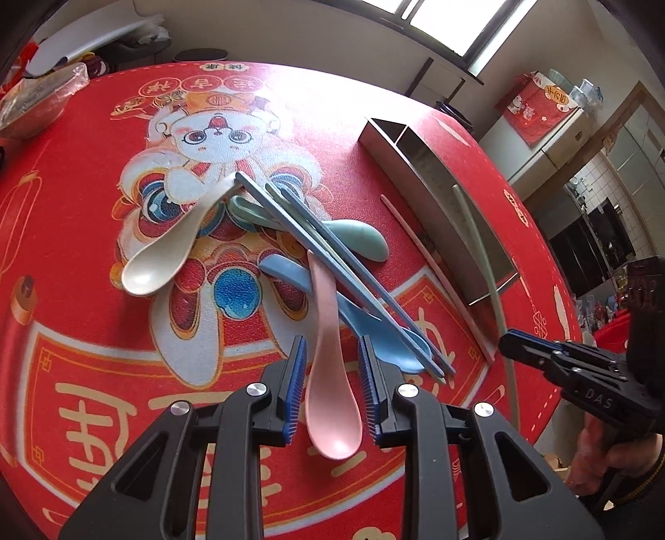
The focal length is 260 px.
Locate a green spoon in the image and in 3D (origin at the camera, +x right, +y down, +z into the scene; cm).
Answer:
(353,237), at (2.0, -3.3, 21.5)

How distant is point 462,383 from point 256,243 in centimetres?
22.6

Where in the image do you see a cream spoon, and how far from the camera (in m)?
(166, 254), 0.151 m

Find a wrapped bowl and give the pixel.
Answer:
(38, 100)

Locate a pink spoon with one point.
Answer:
[331, 374]

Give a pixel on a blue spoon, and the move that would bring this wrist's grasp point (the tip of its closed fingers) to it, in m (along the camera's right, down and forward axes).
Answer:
[366,324], offset (0.027, 0.001, 0.055)

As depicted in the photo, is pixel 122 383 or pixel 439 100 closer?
pixel 122 383

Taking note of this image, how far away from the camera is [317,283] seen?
0.556 ft

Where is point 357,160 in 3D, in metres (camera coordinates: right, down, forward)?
(0.034, -0.147, 0.301)

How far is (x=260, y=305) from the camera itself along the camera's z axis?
0.573ft

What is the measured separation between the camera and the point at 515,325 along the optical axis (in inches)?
10.97

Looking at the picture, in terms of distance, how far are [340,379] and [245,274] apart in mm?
100

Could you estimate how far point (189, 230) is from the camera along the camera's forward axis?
164mm

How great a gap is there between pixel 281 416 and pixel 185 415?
0.103 feet

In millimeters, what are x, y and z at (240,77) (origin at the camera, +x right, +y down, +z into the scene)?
(-157, -347, 326)

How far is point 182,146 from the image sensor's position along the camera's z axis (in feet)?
0.70

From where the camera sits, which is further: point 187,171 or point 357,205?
point 357,205

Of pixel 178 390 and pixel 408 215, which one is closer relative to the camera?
pixel 178 390

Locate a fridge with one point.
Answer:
[568, 138]

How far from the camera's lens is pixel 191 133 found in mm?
227

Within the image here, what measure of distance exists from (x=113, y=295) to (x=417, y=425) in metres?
0.20

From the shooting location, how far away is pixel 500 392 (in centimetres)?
21.8

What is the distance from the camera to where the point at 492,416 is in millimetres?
60
